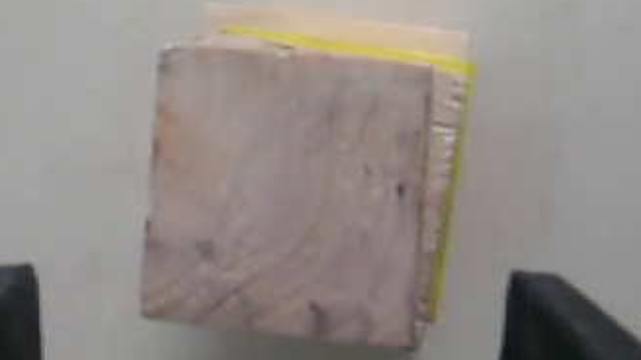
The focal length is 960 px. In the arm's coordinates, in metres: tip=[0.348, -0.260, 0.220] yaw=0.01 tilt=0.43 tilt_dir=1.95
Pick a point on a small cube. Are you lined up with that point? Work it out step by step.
Small cube: pixel (288, 151)
Where the gripper would land: (296, 319)
Offset right in the picture: about -0.001 m
Offset up in the picture: about 0.023 m
Picture right, in the arm's axes = (cos(yaw), sin(yaw)) = (cos(0.01), sin(0.01)) = (1.000, 0.010)
Picture up, in the arm's axes = (-sin(yaw), cos(yaw)) = (-0.010, 1.000)
Move = offset right * picture right + offset up * picture up = -0.001 * (1.000, 0.010) + 0.023 * (-0.010, 1.000) = (-0.001, 0.023) m
Goal = tip + move = (0.348, -0.260) + (-0.001, 0.023) = (0.347, -0.237) m
Distance to move = sqrt((-0.001)^2 + 0.023^2) = 0.023 m
Lined up (within 0.02 m)? 0.023 >= 0.02, so no
